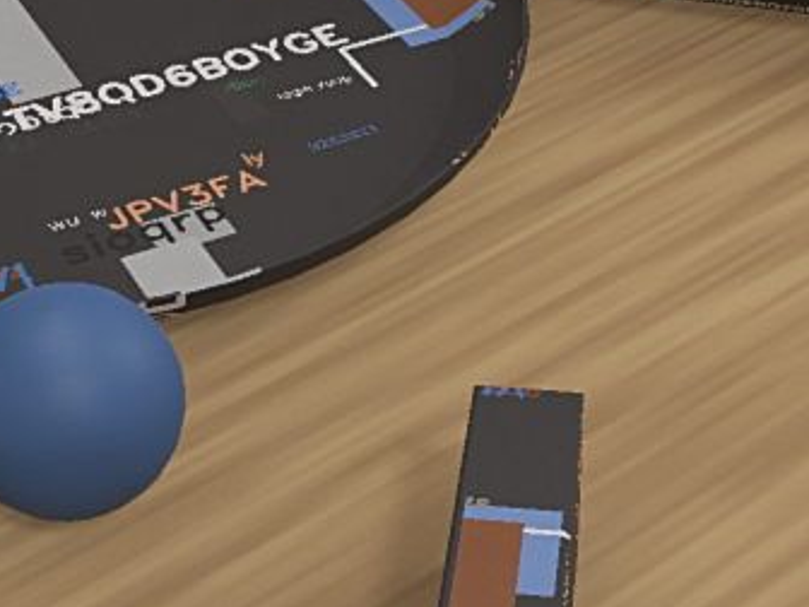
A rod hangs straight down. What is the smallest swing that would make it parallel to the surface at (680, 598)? approximately 90°
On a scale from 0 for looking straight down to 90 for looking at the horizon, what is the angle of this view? approximately 52°
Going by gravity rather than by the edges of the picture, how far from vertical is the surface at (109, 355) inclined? approximately 53°
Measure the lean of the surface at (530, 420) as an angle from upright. approximately 90°
